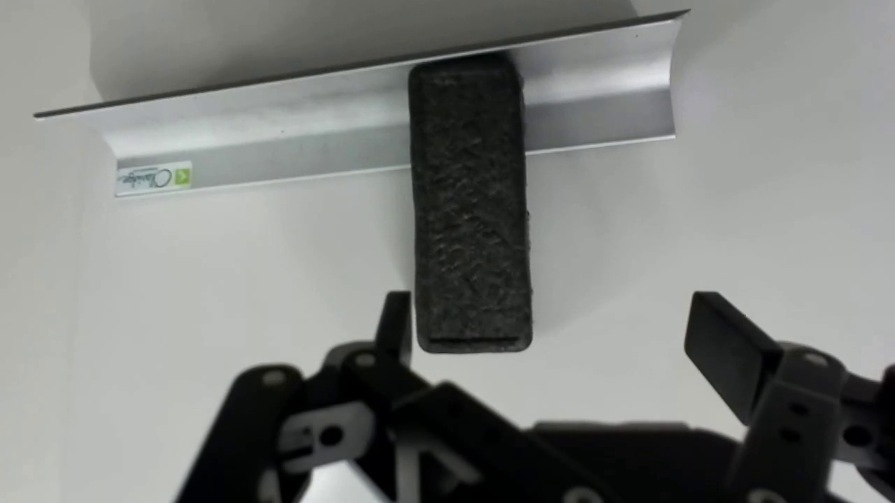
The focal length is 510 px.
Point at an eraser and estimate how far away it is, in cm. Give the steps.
Position in the image: (472, 210)
Endpoints: (464, 57), (475, 353)
Size in pixels = √((475 − 464)² + (353 − 57)²) = 296 px
Real size ≈ 12.7 cm
Distance = focal length × real size / size in pixels = 510 × 12.7 / 296 = 21.9 cm
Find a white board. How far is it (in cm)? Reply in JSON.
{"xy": [279, 279], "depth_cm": 28.3}
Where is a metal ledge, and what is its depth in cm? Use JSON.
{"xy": [279, 140], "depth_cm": 28.5}
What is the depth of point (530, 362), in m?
0.247
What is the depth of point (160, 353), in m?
0.296
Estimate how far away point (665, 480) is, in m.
0.084
